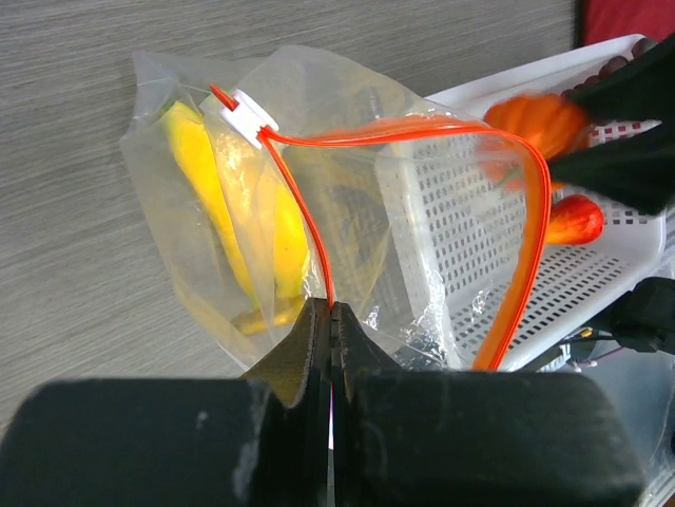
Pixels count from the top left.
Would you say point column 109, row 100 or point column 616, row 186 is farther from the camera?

Point column 109, row 100.

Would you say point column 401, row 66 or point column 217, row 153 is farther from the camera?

Point column 401, row 66.

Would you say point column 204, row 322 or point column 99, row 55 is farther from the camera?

Point column 204, row 322.

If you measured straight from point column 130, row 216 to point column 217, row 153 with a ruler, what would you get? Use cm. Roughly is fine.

Roughly 9 centimetres.

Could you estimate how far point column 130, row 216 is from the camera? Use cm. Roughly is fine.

Roughly 32 centimetres.

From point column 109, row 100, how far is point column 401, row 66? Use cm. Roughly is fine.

Roughly 27 centimetres.

